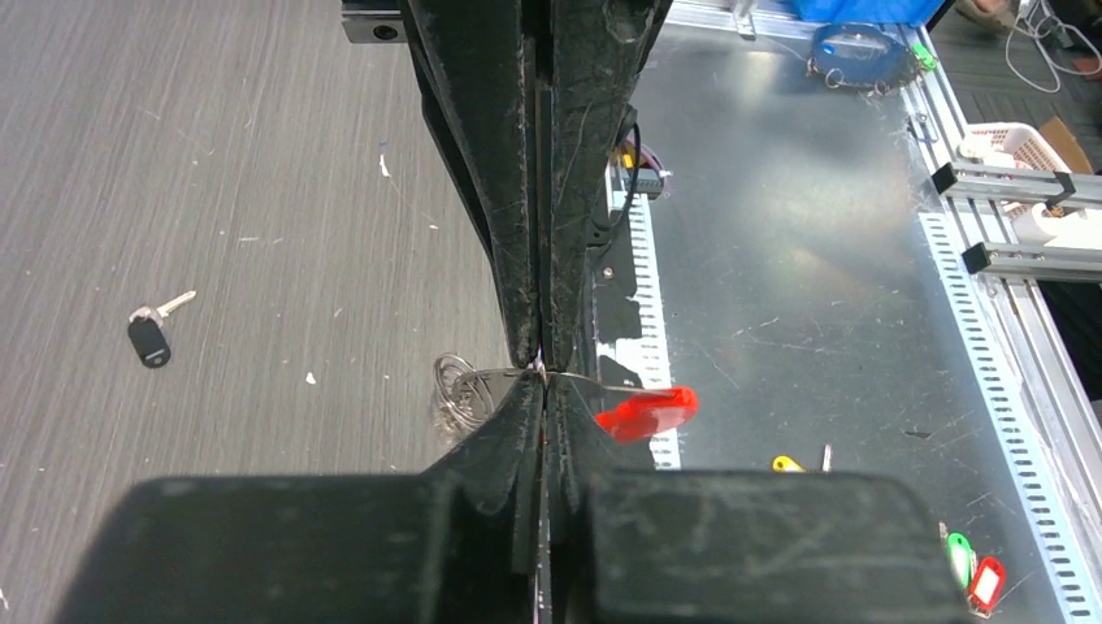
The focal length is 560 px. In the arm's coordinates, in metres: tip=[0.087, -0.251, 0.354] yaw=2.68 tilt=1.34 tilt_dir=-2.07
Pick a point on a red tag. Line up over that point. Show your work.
Red tag: pixel (989, 577)
Where the gripper would land: (541, 382)
Error right in the picture ≈ 0.012 m
Error up in the picture ≈ -0.050 m
Picture right, in the arm's axes = (cos(yaw), sin(yaw)) = (cos(2.68), sin(2.68)) = (-0.895, 0.445)
Picture up, in the arm's axes = (-sin(yaw), cos(yaw)) = (-0.445, -0.895)
Move = error right × picture right + error up × picture up = 0.012 × (-0.895, 0.445) + (-0.050) × (-0.445, -0.895) = (0.012, 0.050) m
Target = tip + move = (0.087, -0.251) + (0.012, 0.050) = (0.099, -0.201) m
Distance to move = √(0.012² + 0.050²) = 0.051 m
Lined up to begin with (within 0.02 m)? 0.051 ≥ 0.02, so no
